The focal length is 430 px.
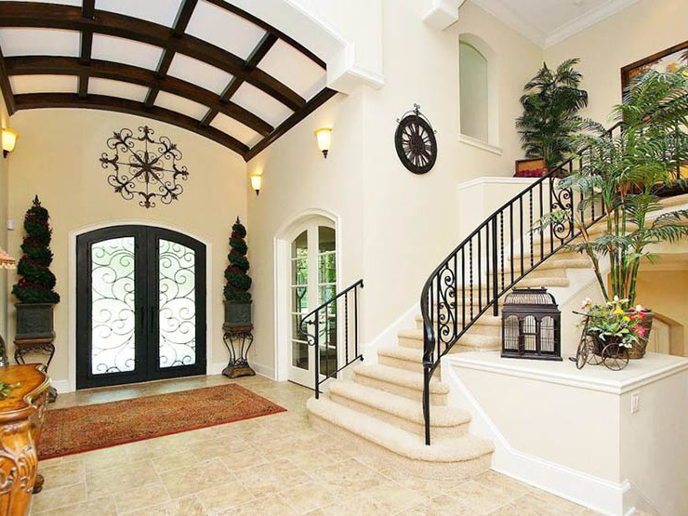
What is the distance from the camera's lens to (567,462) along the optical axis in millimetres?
2749

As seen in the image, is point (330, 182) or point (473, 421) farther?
point (330, 182)

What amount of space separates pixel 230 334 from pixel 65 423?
8.26 feet

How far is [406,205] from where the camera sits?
4.80 m

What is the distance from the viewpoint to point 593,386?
2652 millimetres

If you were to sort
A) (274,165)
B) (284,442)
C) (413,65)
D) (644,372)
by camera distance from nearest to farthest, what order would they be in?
(644,372)
(284,442)
(413,65)
(274,165)

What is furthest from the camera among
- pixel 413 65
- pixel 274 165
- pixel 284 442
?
pixel 274 165

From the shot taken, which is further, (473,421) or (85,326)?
(85,326)

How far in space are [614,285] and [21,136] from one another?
6.85 metres

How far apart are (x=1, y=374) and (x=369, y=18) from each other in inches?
172

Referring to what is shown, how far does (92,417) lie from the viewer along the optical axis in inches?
170

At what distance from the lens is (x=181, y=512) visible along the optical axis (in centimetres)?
252

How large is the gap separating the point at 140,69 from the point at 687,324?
25.1ft

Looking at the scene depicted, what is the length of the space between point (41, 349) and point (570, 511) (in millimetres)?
5679

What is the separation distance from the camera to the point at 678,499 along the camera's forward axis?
317 centimetres

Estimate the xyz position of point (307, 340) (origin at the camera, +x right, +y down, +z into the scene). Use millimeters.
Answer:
(-486, 1078, 5570)

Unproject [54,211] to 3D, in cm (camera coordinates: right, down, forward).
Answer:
(-386, -62, 554)

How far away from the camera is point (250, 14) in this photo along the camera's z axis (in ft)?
13.7

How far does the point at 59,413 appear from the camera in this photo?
4469mm

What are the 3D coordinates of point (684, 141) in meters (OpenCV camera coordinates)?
(2.47, -0.85, 3.23)

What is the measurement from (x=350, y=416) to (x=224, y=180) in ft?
14.9

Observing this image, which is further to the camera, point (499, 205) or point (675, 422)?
point (499, 205)

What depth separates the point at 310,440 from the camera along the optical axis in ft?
12.1
